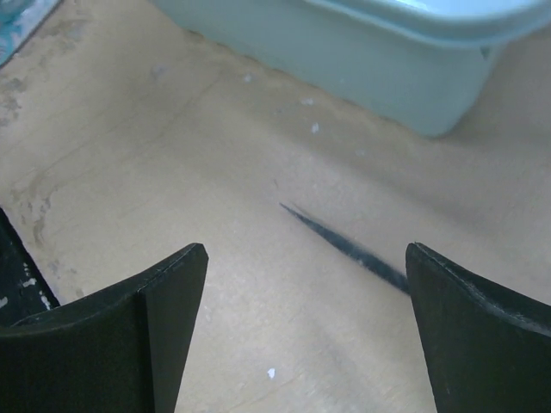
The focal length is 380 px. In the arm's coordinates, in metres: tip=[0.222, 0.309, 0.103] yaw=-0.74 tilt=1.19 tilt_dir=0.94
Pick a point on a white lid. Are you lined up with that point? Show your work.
White lid: pixel (453, 23)
Where the gripper would land, going straight down: (344, 275)
Offset right in the image ≈ 0.060 m
Offset up in the image ≈ 0.065 m
Image right, in the arm's axes = (cos(yaw), sin(yaw)) = (cos(-0.74), sin(-0.74)) = (0.738, -0.674)
Image up, in the arm's axes = (-sin(yaw), cos(yaw)) = (0.674, 0.738)
Move = offset right × image right + offset up × image up = 0.060 × (0.738, -0.674) + 0.065 × (0.674, 0.738) = (0.088, 0.008) m
Target = tip + move = (0.222, 0.309) + (0.088, 0.008) = (0.310, 0.317) m
Length of the move = √(0.088² + 0.008²) = 0.088 m
Lined up (within 0.02 m)? 0.088 ≥ 0.02, so no
